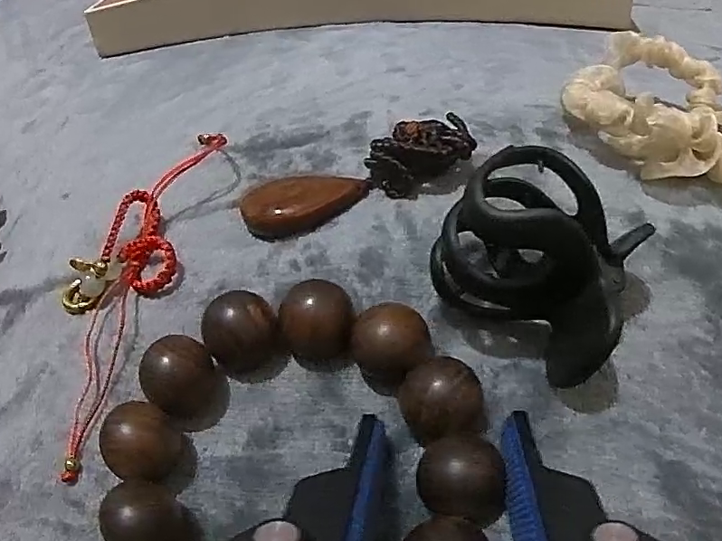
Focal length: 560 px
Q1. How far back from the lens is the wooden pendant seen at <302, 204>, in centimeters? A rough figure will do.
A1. 17 cm

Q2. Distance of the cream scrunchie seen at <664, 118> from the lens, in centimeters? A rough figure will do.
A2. 16 cm

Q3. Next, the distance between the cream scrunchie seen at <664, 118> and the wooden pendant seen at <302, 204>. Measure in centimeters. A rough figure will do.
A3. 12 cm

